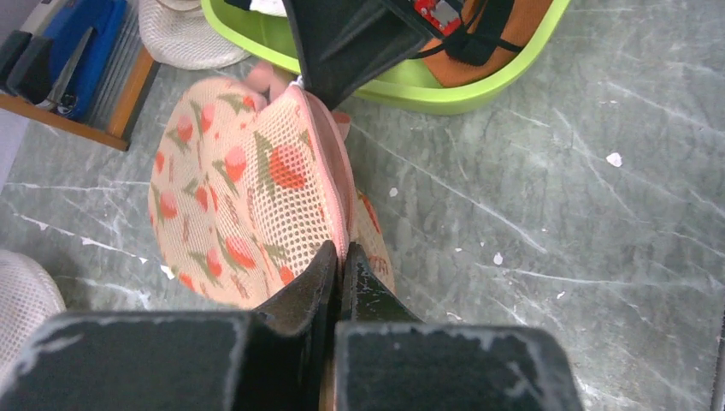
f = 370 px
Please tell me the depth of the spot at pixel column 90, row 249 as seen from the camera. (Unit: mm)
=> 387 mm
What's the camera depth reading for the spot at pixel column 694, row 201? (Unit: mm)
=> 239 mm
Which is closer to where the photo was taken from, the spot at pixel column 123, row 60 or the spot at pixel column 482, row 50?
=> The spot at pixel column 482, row 50
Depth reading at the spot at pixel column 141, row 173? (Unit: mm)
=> 386 mm
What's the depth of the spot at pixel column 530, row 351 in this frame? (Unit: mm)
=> 32 mm
